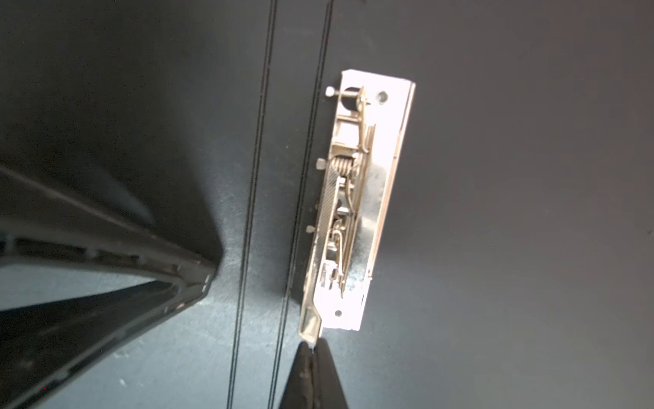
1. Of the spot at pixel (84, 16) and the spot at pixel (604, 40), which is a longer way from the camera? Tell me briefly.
The spot at pixel (604, 40) lies farther out.
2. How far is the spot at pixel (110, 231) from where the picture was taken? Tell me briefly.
Close to 6.7 cm.
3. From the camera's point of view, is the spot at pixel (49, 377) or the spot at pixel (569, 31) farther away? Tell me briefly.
The spot at pixel (569, 31) is deeper.
